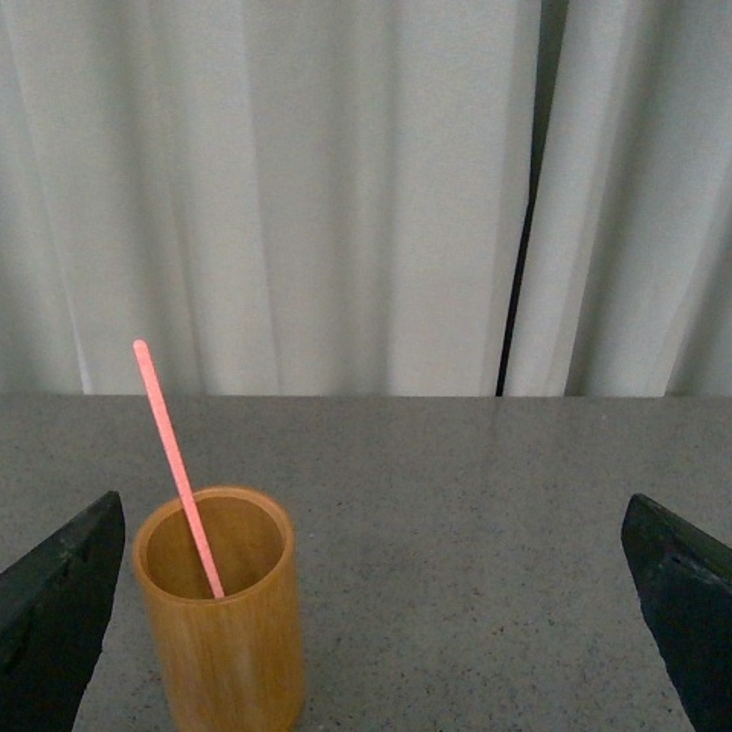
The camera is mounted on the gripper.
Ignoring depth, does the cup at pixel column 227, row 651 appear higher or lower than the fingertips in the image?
Lower

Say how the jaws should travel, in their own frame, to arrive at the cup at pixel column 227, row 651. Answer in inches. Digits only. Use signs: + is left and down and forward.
[+1.8, +6.8, +3.7]

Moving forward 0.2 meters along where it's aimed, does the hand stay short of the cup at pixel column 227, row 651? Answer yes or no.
No

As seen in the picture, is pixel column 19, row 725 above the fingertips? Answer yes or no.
No

